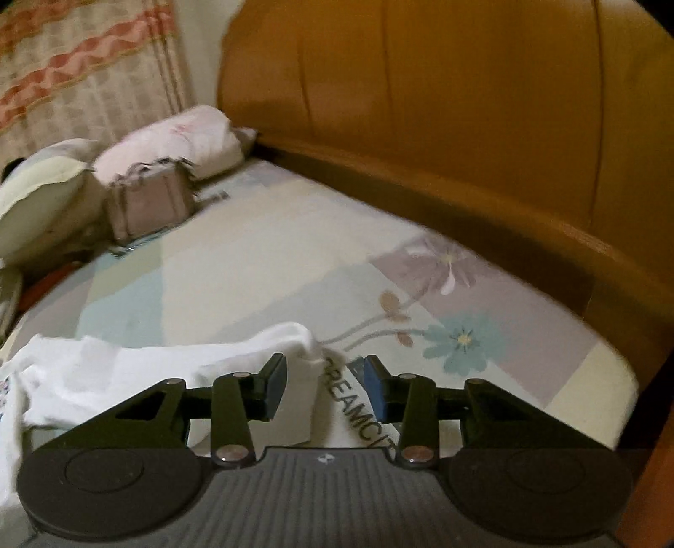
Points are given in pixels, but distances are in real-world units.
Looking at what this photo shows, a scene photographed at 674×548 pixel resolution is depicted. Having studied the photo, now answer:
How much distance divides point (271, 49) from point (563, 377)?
814mm

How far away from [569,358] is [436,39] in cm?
30.2

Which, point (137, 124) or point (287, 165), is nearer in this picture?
point (287, 165)

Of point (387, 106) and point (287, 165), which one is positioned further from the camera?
point (287, 165)

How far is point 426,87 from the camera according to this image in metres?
0.259

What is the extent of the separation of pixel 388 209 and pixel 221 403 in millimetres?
351

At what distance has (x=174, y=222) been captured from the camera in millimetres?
574

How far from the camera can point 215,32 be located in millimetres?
1564

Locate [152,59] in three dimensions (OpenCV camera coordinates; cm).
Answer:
(-125.2, -167.0, 154.2)

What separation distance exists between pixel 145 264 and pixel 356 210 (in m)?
0.354

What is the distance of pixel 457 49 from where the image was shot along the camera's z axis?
205mm

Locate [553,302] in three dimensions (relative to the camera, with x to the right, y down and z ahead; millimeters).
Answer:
(183, 10, 205)

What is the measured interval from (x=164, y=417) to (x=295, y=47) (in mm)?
641

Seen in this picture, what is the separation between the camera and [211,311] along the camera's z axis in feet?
1.042

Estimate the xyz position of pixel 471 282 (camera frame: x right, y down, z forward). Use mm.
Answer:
(125, -7, 249)

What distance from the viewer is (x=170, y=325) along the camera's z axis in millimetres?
315

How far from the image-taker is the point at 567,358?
6.61 inches

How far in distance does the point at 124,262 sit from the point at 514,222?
60.2 centimetres

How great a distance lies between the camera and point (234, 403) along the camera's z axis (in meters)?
0.076

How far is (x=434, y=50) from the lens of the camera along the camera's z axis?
0.227 metres

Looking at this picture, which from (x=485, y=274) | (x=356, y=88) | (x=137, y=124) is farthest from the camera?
(x=137, y=124)

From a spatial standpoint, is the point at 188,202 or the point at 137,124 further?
the point at 137,124

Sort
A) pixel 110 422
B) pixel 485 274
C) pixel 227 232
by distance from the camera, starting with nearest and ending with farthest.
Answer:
pixel 110 422 → pixel 485 274 → pixel 227 232
